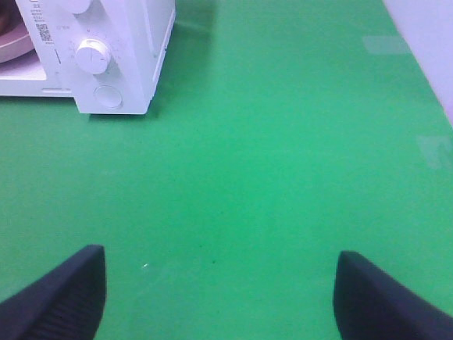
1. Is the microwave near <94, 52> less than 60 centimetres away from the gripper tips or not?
Yes.
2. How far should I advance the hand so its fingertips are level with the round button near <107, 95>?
About 40.1 centimetres.
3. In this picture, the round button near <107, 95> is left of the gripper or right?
Easy: left.
